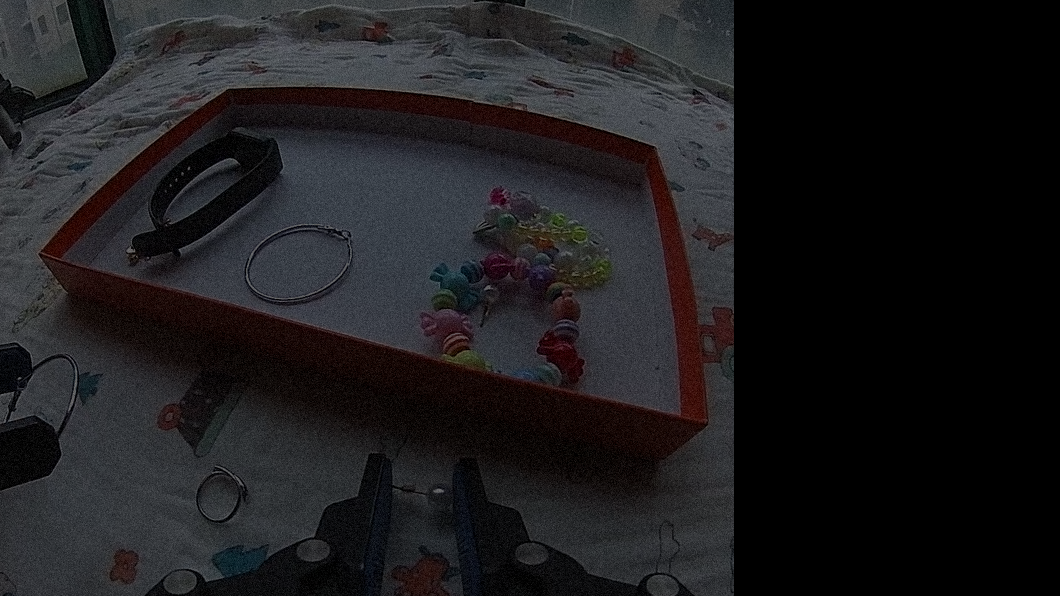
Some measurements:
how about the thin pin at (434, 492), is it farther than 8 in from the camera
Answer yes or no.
No
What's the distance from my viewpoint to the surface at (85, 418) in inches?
Approx. 5.9 in
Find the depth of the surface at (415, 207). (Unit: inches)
Approx. 8.6 in
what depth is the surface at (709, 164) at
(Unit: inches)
Approx. 9.9 in
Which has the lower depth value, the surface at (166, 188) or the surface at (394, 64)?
The surface at (166, 188)
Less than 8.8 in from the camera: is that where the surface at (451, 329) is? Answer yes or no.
Yes
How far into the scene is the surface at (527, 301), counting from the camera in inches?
Approx. 6.7 in
